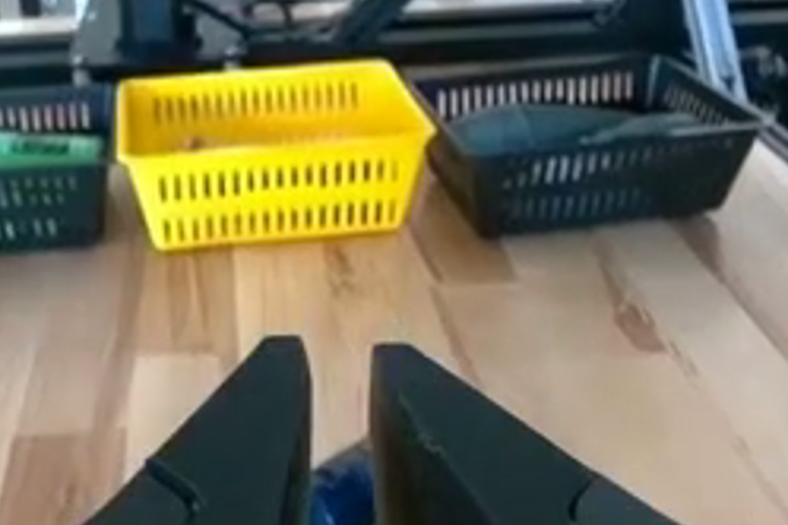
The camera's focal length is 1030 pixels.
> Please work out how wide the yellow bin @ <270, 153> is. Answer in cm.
14.4 cm
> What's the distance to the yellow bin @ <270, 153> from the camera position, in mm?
The depth is 489 mm.
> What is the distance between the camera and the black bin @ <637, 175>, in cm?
It's about 50.5 cm away.
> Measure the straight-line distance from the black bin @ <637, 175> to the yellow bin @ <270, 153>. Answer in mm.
I get 182 mm.
